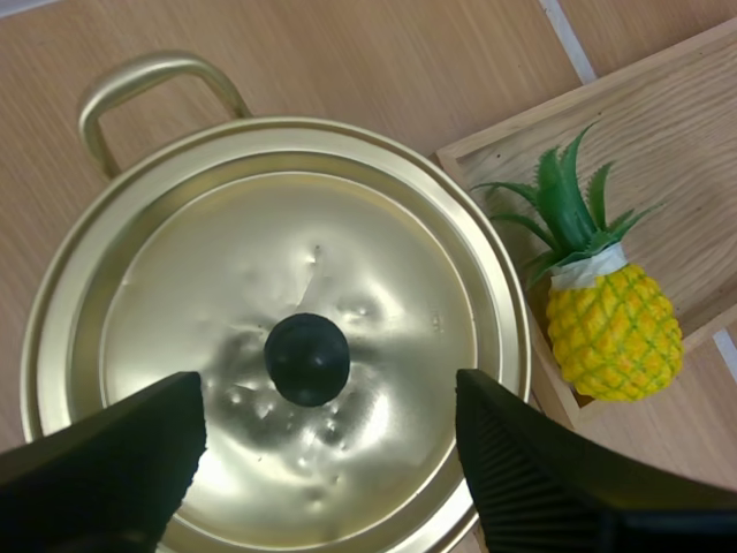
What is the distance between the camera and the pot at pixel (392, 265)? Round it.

17 cm

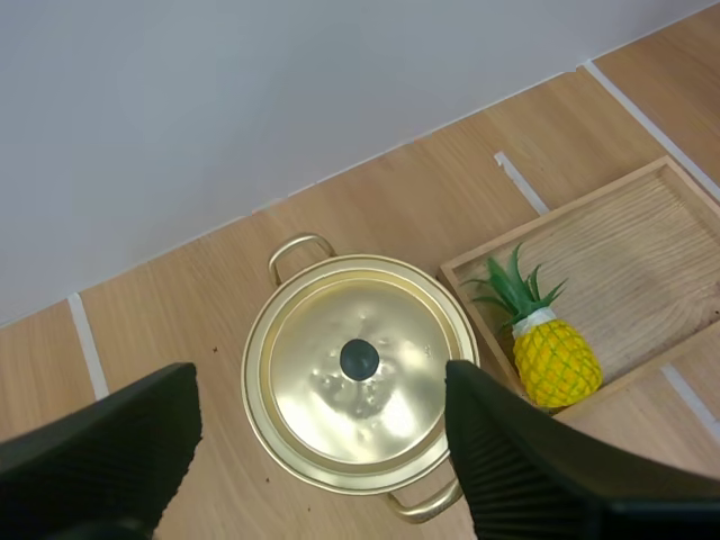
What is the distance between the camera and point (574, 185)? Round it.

45 cm

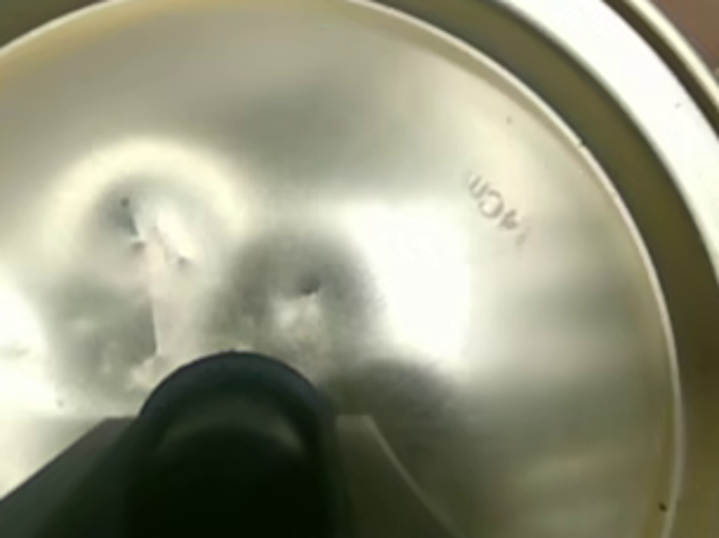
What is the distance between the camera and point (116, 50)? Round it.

16 cm

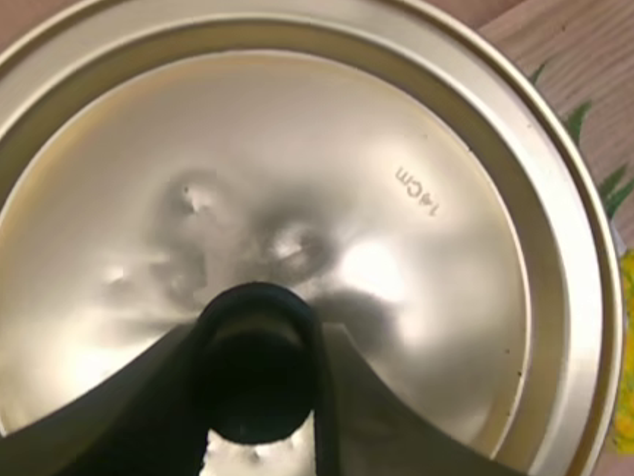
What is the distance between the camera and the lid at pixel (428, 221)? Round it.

14 cm

